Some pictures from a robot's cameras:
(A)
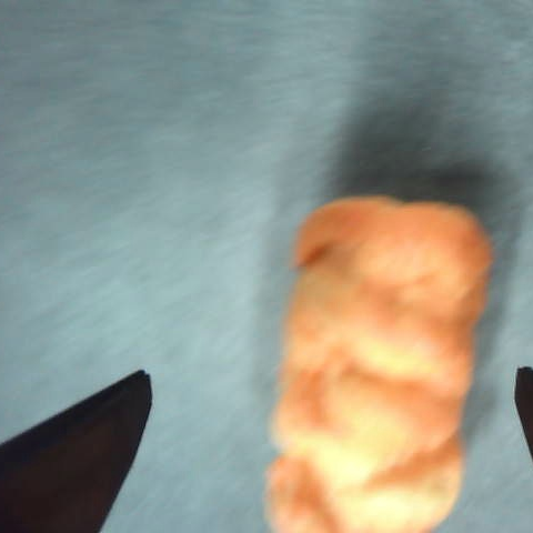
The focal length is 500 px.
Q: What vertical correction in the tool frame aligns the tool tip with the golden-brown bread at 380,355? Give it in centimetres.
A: 0.7 up
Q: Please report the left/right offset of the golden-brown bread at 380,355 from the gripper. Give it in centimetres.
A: 1.1 right
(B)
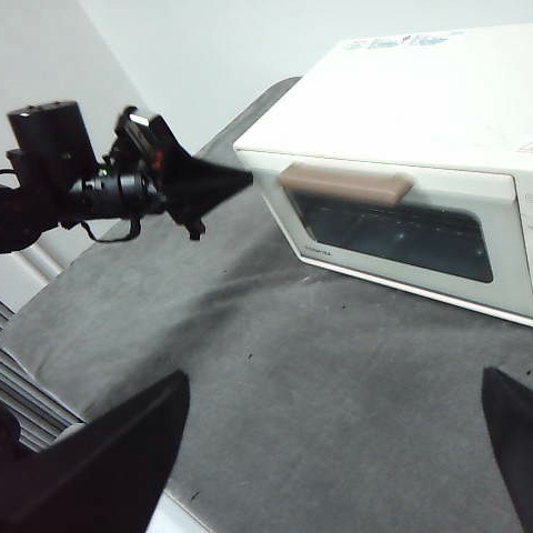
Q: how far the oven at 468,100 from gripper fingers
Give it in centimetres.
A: 35.3
